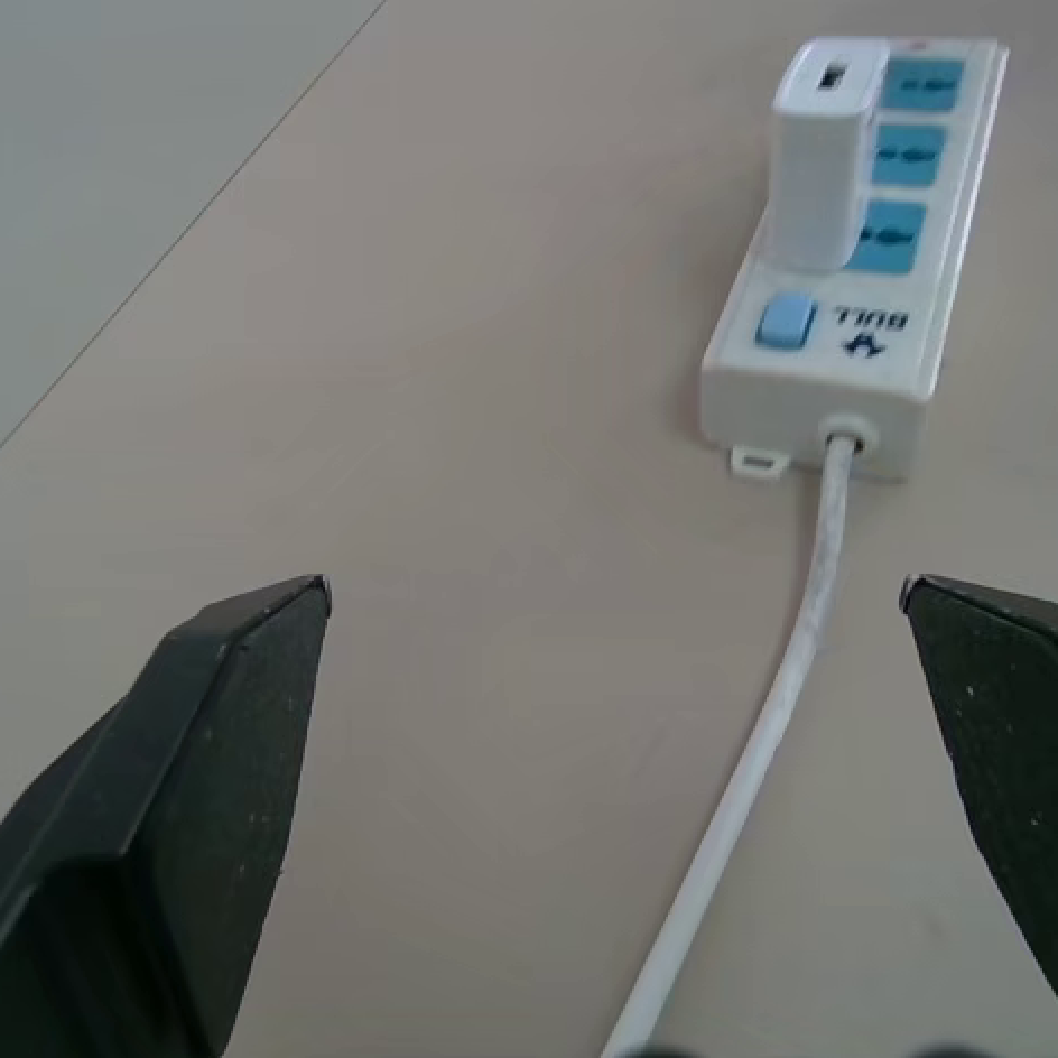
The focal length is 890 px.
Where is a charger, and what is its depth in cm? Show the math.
Position in the image: (823, 158)
Edges: (772, 144), (871, 160)
Size in the image = √((871 - 772)² + (160 - 144)²) = 100 px
True size ≈ 2.6 cm
Depth = focal length × true size / size in the image = 890 × 2.6 / 100 = 23.1 cm
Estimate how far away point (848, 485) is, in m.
0.23
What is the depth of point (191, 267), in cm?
36.0
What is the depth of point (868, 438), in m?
0.22
